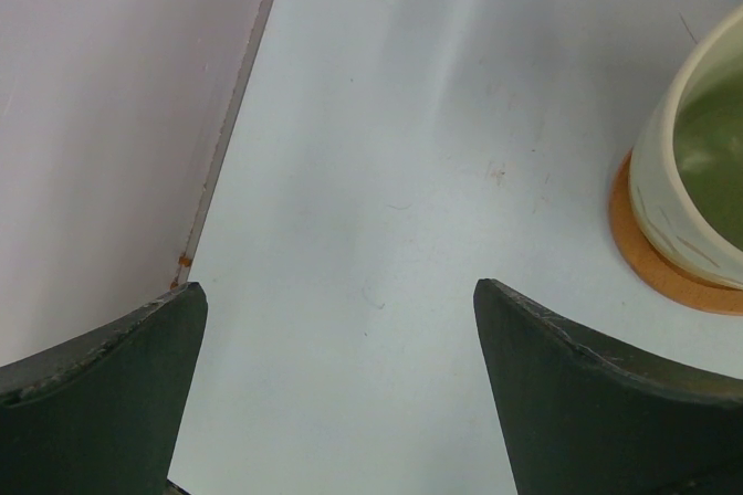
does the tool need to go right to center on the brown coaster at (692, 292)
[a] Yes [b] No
[a]
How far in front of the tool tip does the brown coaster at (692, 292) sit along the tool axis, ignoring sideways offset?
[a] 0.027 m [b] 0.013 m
[a]
